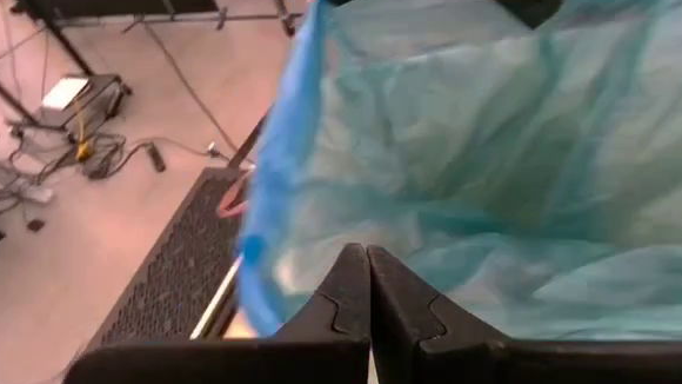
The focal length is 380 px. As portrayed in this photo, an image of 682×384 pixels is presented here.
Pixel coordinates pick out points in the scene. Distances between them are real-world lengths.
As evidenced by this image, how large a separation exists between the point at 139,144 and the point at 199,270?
1.730m

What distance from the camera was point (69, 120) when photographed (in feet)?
7.624

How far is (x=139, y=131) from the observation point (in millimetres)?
2293

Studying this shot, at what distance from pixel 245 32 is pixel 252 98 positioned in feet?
3.106

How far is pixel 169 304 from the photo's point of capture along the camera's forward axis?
734mm

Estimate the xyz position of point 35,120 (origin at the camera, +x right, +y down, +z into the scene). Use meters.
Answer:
(-1.921, -0.448, 2.356)

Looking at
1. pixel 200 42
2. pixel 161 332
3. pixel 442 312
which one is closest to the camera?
pixel 442 312

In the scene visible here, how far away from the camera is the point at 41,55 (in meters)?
2.812

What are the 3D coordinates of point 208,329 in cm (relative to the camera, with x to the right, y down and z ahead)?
(-15.8, 16.4, 44.8)

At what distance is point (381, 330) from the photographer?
0.265 ft

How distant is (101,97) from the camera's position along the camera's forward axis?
8.197 ft

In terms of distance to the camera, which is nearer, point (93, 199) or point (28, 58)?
point (93, 199)

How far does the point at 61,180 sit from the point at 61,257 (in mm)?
617

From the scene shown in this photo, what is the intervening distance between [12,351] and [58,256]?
43.6cm

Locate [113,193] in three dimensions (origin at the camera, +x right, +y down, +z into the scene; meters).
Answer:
(-1.179, 0.009, 1.946)

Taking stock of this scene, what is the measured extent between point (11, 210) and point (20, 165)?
363 millimetres

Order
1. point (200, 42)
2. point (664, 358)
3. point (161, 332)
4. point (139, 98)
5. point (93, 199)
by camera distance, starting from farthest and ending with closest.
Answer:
point (200, 42)
point (139, 98)
point (93, 199)
point (161, 332)
point (664, 358)

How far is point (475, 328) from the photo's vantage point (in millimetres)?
62

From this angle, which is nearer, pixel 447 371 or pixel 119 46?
pixel 447 371

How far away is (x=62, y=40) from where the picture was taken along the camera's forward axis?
2444 mm

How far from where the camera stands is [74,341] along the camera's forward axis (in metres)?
1.409

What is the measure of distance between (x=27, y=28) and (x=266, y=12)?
179.7 cm
